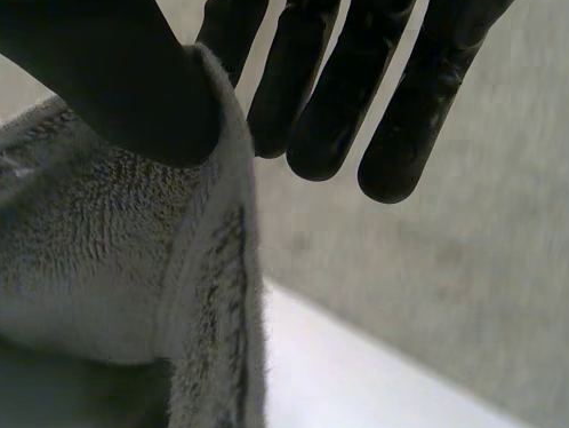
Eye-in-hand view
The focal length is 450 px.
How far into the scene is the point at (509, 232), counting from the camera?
Somewhere near 57.3 centimetres.

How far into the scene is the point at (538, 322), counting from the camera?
Somewhere near 58.6 centimetres.

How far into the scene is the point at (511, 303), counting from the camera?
Somewhere near 58.9 centimetres.

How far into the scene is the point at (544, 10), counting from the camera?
Somewhere near 51.8 centimetres.

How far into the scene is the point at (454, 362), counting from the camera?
Somewhere near 62.3 centimetres.

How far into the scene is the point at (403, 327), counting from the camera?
Somewhere near 63.0 centimetres.

